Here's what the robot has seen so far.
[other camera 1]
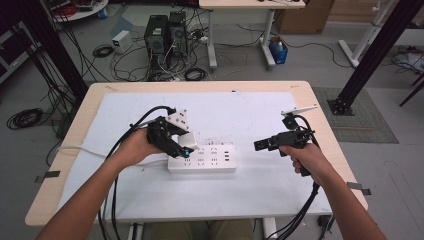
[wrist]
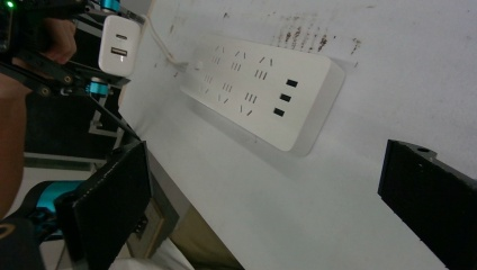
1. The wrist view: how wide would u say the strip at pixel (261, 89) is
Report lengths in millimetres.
84
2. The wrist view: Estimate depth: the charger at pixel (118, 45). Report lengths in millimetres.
201
